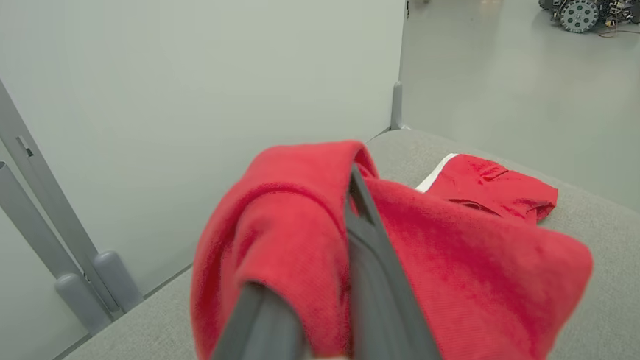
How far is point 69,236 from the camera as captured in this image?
23.72 inches

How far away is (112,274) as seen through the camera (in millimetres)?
689

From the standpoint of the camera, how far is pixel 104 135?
0.57m

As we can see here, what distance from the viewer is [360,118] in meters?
1.08

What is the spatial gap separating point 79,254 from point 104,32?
38.7cm

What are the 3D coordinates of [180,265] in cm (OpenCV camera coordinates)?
(-30.8, 18.7, 79.9)

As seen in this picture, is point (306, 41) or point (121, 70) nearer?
point (121, 70)

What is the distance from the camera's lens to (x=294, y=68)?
799 mm

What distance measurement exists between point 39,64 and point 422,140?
67.8 centimetres

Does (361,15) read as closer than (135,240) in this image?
No

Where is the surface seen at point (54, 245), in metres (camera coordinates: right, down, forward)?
(-0.441, 0.110, 0.590)

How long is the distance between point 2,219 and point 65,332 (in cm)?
27.3

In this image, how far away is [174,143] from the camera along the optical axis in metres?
0.67

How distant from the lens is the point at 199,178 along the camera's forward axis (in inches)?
29.24

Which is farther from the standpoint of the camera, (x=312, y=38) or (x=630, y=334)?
(x=312, y=38)

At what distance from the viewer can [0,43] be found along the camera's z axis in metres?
0.42

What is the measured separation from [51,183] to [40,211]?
50 millimetres
